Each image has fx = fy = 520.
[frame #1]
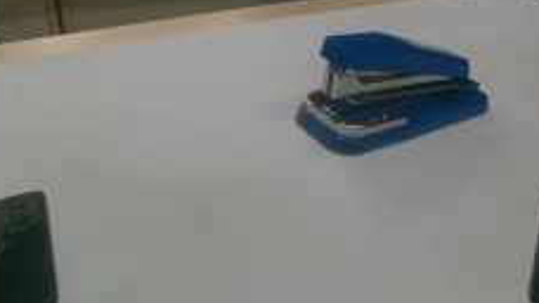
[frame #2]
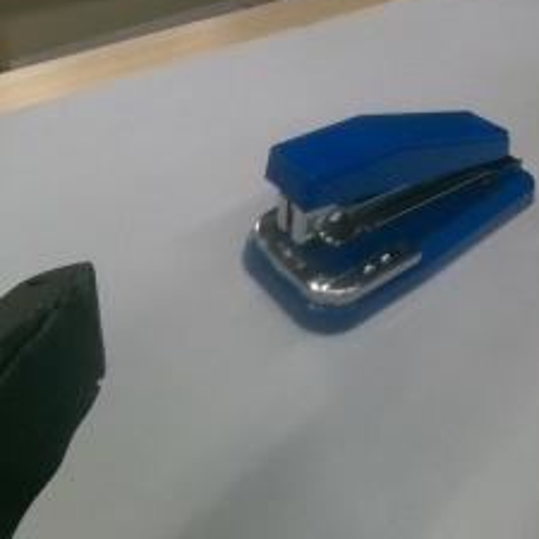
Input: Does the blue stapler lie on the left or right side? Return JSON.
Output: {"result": "right"}
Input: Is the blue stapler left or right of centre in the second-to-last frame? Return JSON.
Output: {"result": "right"}
